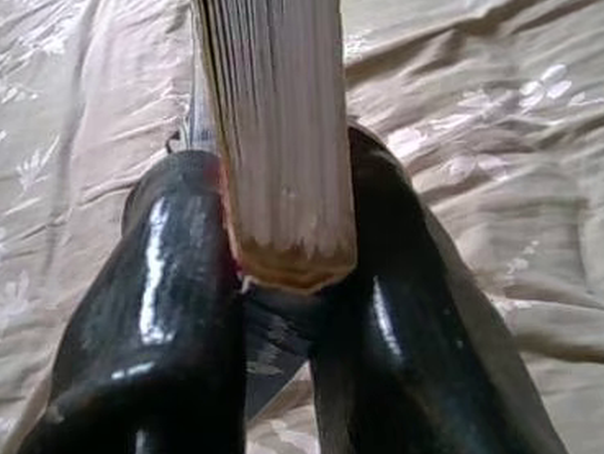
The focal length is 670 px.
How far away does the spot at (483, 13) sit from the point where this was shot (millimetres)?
Looks like 601 millimetres.
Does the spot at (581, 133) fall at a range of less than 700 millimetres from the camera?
Yes
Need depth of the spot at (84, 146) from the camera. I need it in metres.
The spot at (84, 146) sits about 0.670 metres away.
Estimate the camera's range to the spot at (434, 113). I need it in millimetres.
551 millimetres.
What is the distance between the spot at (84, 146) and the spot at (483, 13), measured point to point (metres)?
About 0.411 metres.
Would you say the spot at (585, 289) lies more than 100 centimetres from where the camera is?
No
